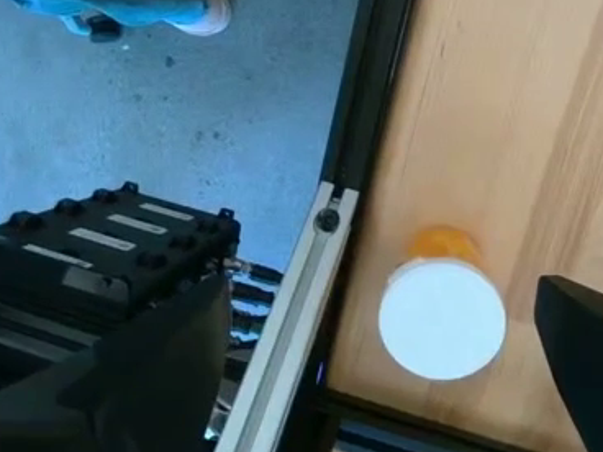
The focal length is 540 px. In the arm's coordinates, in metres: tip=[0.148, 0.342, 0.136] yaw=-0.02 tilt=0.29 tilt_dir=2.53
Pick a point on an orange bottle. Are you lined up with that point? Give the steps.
Orange bottle: at (441, 310)
Going straight down, the gripper lands at: (439, 189)
Error right in the image: about 0.007 m
Error up in the image: about -0.032 m
Image right, in the arm's axes = (cos(yaw), sin(yaw)) = (cos(-0.02), sin(-0.02)) = (1.000, -0.020)
Image up, in the arm's axes = (-sin(yaw), cos(yaw)) = (0.020, 1.000)
Move = error right * image right + error up * image up = 0.007 * (1.000, -0.020) + (-0.032) * (0.020, 1.000) = (0.006, -0.032) m
New position = tip + move = (0.148, 0.342) + (0.006, -0.032) = (0.154, 0.310) m
Distance to move = sqrt(0.006^2 + (-0.032)^2) = 0.033 m
Lined up (within 0.02 m)? 0.033 >= 0.02, so no
